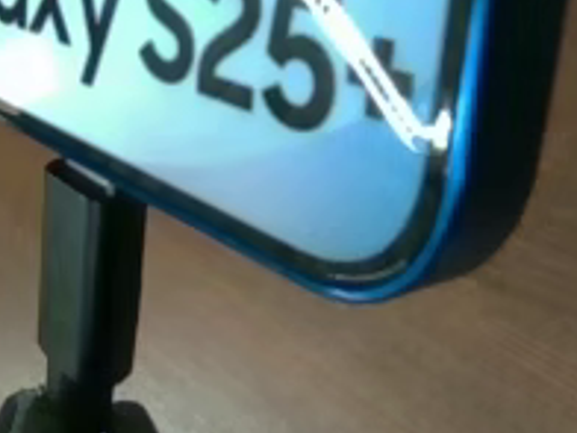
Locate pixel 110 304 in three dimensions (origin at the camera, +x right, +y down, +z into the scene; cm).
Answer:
(-1.7, 0.8, 9.1)

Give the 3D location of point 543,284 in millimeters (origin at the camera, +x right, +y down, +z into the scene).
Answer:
(86, 22, 365)

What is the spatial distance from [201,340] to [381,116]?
39.2cm

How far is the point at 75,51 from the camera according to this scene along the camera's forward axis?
0.08m

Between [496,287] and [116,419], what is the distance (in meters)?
0.30

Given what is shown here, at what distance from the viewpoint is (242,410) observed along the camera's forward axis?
0.42 metres

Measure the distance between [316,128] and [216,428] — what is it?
37.8cm

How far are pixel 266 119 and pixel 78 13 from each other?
0.071ft

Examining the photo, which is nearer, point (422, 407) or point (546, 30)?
point (546, 30)

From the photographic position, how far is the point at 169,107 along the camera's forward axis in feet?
0.24

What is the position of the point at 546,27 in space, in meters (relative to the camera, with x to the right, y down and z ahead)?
(0.015, -0.011, 0.060)

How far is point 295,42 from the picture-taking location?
6.5 cm

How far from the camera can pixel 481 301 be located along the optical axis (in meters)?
0.38

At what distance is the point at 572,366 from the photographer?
352mm

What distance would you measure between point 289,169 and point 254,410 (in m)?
0.36

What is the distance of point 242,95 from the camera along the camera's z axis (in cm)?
6.9

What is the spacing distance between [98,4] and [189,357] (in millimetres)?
382

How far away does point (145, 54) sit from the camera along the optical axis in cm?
7.4

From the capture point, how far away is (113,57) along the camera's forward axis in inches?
3.02
